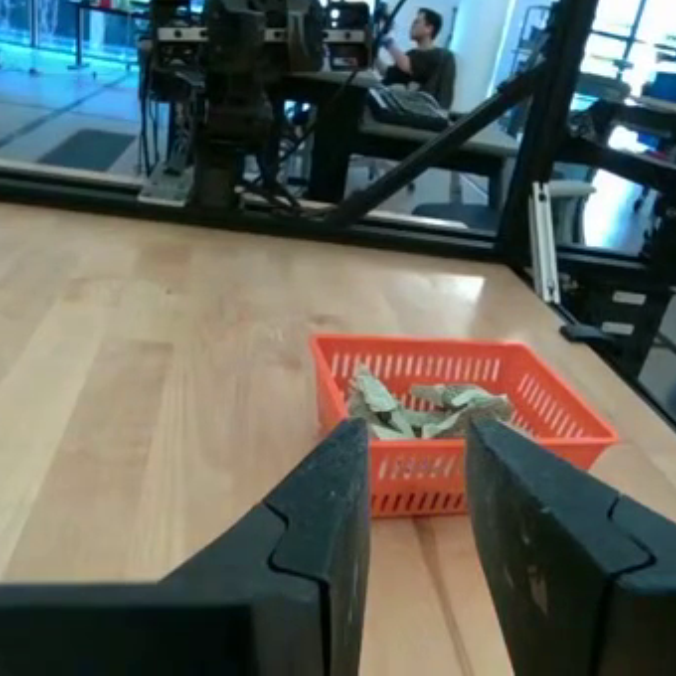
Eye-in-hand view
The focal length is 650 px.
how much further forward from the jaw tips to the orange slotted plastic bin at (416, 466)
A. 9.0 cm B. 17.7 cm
B
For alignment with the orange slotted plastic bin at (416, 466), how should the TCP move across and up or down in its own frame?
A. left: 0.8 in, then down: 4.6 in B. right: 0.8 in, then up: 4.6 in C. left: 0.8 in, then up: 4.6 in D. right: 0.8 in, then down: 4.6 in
D
